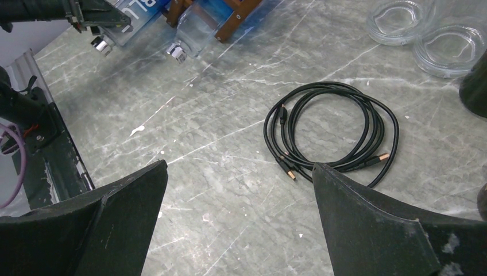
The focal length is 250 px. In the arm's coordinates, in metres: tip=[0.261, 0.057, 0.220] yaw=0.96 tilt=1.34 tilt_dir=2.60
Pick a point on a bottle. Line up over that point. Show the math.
Bottle: pixel (208, 12)
Where the gripper would land: (286, 220)
Error right in the picture ≈ -0.103 m
Error up in the picture ≈ 0.337 m
Picture right, in the arm's axes = (cos(yaw), sin(yaw)) = (cos(0.96), sin(0.96)) = (0.574, 0.819)
Picture up, in the arm's axes = (-sin(yaw), cos(yaw)) = (-0.819, 0.574)
Move = error right × picture right + error up × picture up = -0.103 × (0.574, 0.819) + 0.337 × (-0.819, 0.574) = (-0.335, 0.109) m
Target = tip + move = (0.261, 0.057) + (-0.335, 0.109) = (-0.074, 0.166) m
Length of the move = √((-0.335)² + 0.109²) = 0.352 m
Already lined up (within 0.02 m)? 0.352 ≥ 0.02, so no
